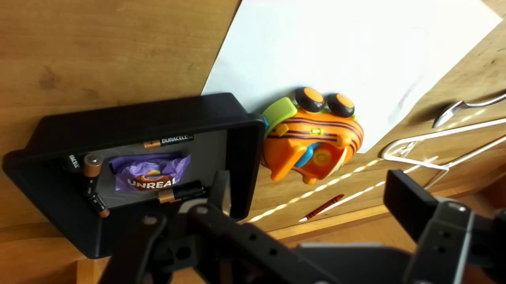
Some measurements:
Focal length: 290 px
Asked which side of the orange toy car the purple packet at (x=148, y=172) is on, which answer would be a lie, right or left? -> right
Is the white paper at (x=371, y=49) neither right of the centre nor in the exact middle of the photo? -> no
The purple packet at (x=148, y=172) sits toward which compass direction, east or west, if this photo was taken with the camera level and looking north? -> west
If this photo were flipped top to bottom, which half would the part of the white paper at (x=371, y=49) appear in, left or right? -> right
